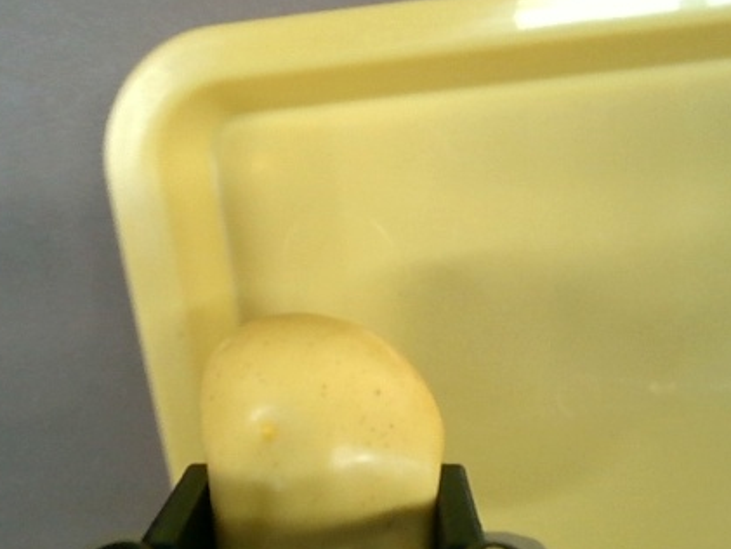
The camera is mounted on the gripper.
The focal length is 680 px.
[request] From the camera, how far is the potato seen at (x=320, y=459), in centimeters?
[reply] 12.6 cm
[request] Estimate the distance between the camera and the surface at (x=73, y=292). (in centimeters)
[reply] 22.5 cm
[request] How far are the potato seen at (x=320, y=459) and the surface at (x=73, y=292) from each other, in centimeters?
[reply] 13.6 cm
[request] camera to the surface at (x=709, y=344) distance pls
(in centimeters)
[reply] 22.5 cm
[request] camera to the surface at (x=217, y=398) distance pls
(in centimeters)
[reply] 13.8 cm
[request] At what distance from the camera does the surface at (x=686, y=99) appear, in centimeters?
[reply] 20.9 cm
